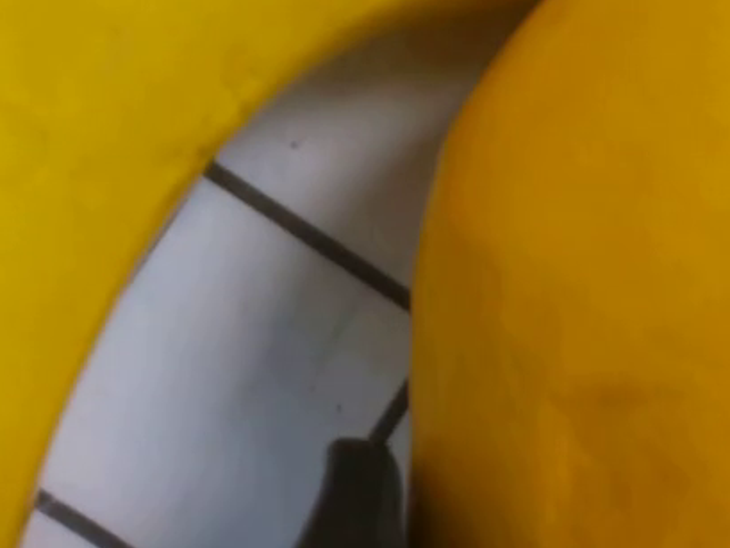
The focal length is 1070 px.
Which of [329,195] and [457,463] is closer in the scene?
[457,463]

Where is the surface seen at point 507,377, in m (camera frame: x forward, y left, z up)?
(0.102, -0.013, -0.010)

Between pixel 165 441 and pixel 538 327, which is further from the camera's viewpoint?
pixel 165 441

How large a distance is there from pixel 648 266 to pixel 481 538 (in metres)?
0.031

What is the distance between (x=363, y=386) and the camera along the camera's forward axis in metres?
0.149

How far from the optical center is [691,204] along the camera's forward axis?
0.097m

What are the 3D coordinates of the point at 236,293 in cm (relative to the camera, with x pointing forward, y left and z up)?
(14.7, 1.8, -0.3)

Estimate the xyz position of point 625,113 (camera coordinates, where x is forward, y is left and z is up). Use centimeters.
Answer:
(10.2, -2.4, 1.5)

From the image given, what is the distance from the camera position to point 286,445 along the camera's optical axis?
149mm

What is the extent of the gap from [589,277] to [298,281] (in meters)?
0.058

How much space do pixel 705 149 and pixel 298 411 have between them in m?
0.070

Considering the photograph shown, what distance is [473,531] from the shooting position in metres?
0.106

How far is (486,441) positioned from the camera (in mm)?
104

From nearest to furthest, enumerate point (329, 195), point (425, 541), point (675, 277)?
point (675, 277) < point (425, 541) < point (329, 195)

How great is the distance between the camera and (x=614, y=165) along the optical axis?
3.96 inches

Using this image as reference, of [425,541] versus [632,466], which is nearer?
[632,466]

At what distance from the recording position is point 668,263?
0.096 meters

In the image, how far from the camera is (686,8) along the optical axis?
0.103 m

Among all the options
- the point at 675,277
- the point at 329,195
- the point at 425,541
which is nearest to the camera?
the point at 675,277

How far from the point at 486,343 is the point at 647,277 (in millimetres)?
16

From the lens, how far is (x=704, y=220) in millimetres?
96

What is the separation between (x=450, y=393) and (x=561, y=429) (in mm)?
14
